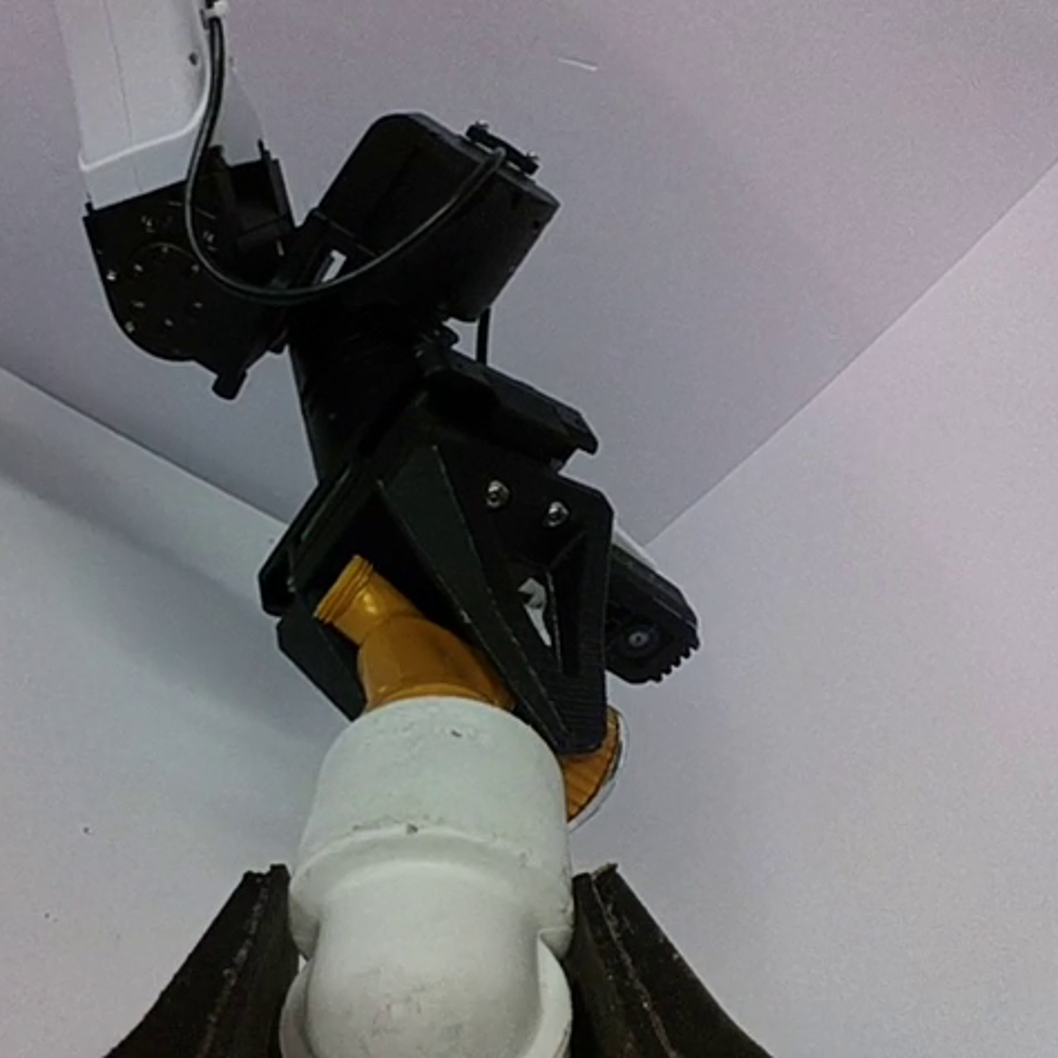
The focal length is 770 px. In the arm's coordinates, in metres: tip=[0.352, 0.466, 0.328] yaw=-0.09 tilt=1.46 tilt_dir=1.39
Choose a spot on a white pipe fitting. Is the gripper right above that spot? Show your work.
White pipe fitting: at (431, 889)
Going straight down, the gripper lands at: (445, 907)
Offset right in the picture ≈ -0.012 m
Offset up in the picture ≈ -0.006 m, after correcting for the viewing angle (in raw pixels, the point is above the landing spot)
Picture right, in the arm's axes = (cos(yaw), sin(yaw)) = (cos(-0.09), sin(-0.09)) = (0.996, -0.090)
Picture up, in the arm's axes = (-sin(yaw), cos(yaw)) = (0.090, 0.996)
Move = offset right × picture right + offset up × picture up = -0.012 × (0.996, -0.090) + (-0.006) × (0.090, 0.996) = (-0.012, -0.005) m
Goal = tip + move = (0.352, 0.466) + (-0.012, -0.005) = (0.340, 0.461) m
Distance to move = √((-0.012)² + (-0.005)²) = 0.013 m
Lined up (within 0.02 m)? 0.013 < 0.02, so yes
